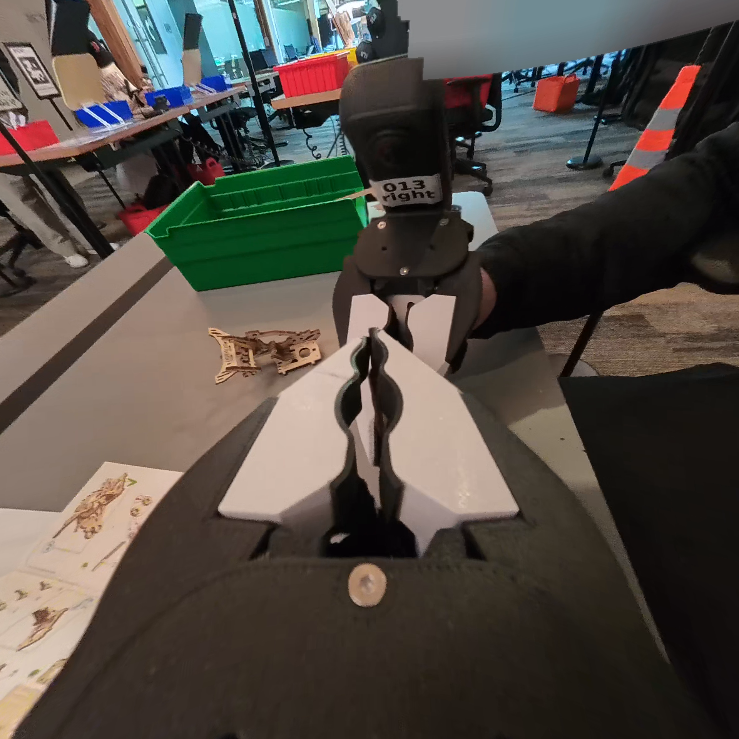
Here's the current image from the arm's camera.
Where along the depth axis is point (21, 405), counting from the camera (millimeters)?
361
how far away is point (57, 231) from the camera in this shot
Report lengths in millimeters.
2258
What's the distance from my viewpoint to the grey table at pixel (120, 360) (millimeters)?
394
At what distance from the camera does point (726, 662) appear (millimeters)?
158
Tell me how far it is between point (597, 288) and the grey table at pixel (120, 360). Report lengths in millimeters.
537
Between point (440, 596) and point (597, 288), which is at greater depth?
point (597, 288)
